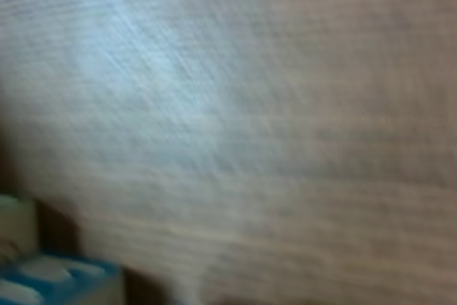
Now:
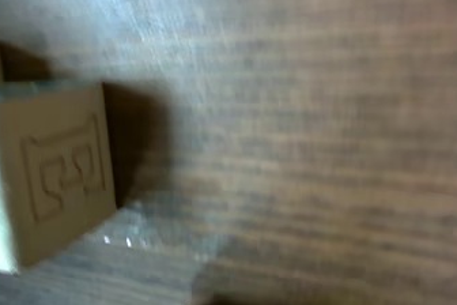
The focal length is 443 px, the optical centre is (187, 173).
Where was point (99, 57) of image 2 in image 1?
[121, 230]
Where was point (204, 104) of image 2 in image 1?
[206, 288]
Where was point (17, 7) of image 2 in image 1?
[55, 173]
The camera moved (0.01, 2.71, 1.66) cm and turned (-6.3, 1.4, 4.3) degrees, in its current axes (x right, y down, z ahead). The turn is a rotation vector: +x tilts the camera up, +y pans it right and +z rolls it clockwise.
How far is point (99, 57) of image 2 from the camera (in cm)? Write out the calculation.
Same point in image 1: (121, 230)
Lens distortion: small
With the camera's turn undone = (121, 230) rotated by (6.3, -1.4, -4.3) degrees = (113, 186)
Disparity in y = 186 - 57 = 129 px
Pixels from centre = 186 - 173 = 13 px
Depth = (focal length * move down - pixels from centre * move ahead) / disparity = (443 * 2.71 - 13 * 1.66) / 129 = (1200.53 - 21.58) / 129 = 1178.95 / 129 = 9.1 cm
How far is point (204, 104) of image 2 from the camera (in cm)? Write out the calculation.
Same point in image 1: (206, 288)
Lens distortion: small
With the camera's turn undone = (206, 288) rotated by (6.3, -1.4, -4.3) degrees = (201, 236)
Disparity in y = 236 - 104 = 132 px
Pixels from centre = 236 - 173 = 63 px
Depth = (focal length * move down - pixels from centre * move ahead) / disparity = (443 * 2.71 - 63 * 1.66) / 132 = (1200.53 - 104.58) / 132 = 1095.95 / 132 = 8.3 cm
